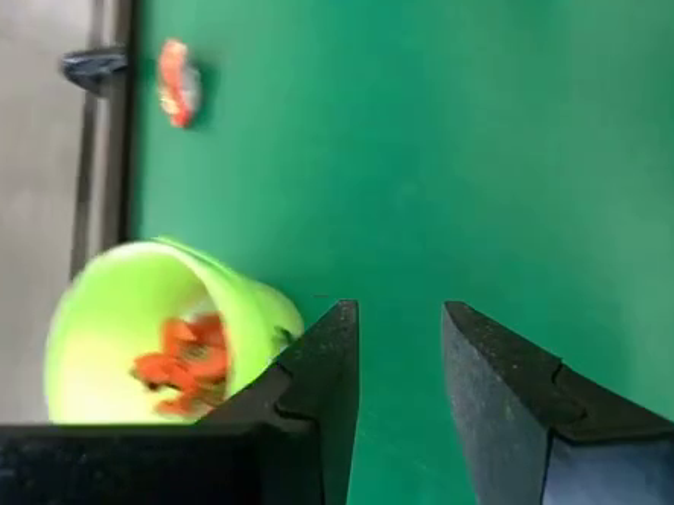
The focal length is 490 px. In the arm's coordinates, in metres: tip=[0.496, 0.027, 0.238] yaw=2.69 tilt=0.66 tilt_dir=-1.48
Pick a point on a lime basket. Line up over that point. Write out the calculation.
Lime basket: at (155, 355)
Going straight down, the gripper lands at: (509, 332)
Offset right in the picture: about -0.241 m
Offset up in the picture: about -0.014 m
Picture right, in the arm's axes = (cos(yaw), sin(yaw)) = (cos(2.69), sin(2.69)) = (-0.900, 0.436)
Picture up, in the arm's axes = (-sin(yaw), cos(yaw)) = (-0.436, -0.900)
Move = offset right * picture right + offset up * picture up = -0.241 * (-0.900, 0.436) + (-0.014) * (-0.436, -0.900) = (0.223, -0.092) m
New position = tip + move = (0.496, 0.027) + (0.223, -0.092) = (0.719, -0.065) m
Length of the move = sqrt(0.223^2 + (-0.092)^2) = 0.241 m
Lined up before the move (within 0.02 m)? 0.241 >= 0.02, so no
